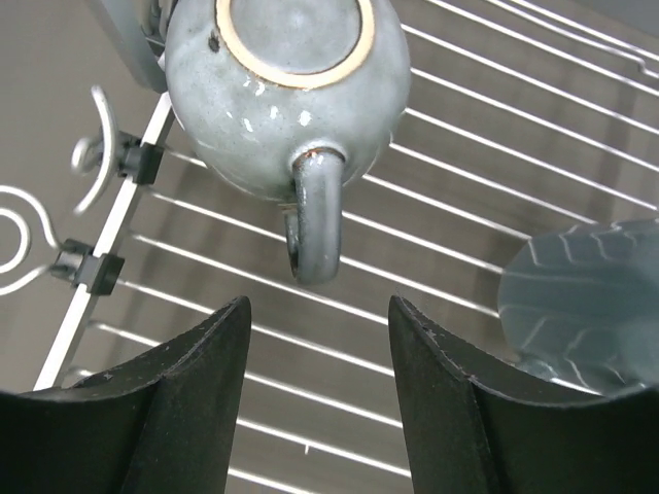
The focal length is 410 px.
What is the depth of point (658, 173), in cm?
29.0
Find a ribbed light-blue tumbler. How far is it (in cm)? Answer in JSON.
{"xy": [577, 298], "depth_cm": 18.1}
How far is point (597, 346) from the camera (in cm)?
16.0
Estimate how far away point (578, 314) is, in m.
0.175
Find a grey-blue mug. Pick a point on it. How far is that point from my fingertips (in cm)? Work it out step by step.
Where the fingertips would meet: at (319, 305), depth ~ 14.9 cm
Grey-blue mug: at (270, 93), depth ~ 12.8 cm
Ahead = object depth - fingertip depth = 12.8 - 14.9 = -2.1 cm
Right of the fingertips ~ -1.5 cm
Down from the fingertips ~ -7.0 cm
Total distance = sqrt(ahead**2 + right**2 + down**2) = sqrt((-2.1)**2 + (-1.5)**2 + (-7.0)**2) = 7.5 cm
